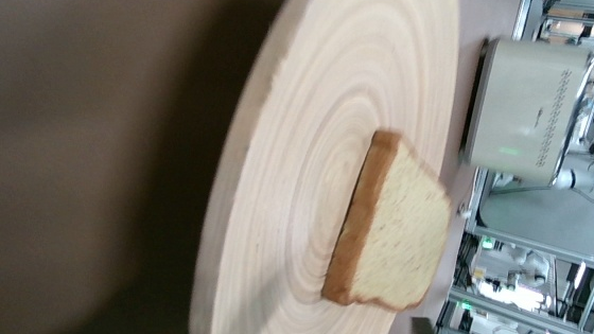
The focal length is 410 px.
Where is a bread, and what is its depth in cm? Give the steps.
Location: (395, 226)
Edge pixels: (370, 304), (419, 159)
Apparent size = sqrt((419 - 370)**2 + (304 - 159)**2) = 153 px
Physical size ~ 10.1 cm
Depth = focal length * physical size / apparent size = 410 * 10.1 / 153 = 27.1 cm
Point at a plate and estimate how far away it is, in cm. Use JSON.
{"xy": [318, 183], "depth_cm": 20.9}
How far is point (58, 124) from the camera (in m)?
0.101
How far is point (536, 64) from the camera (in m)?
0.689
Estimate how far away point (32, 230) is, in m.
0.101
